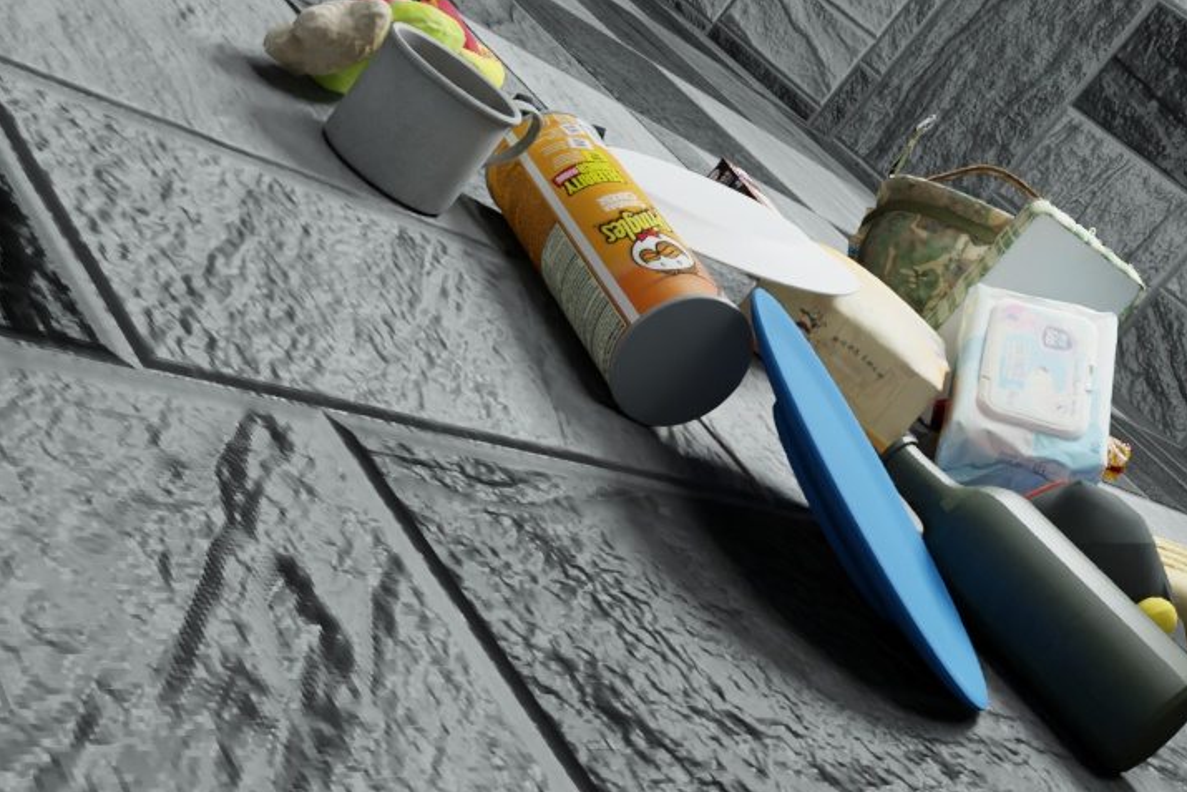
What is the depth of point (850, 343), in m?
1.083
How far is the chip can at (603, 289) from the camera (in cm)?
82.0
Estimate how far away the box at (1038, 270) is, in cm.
124.0
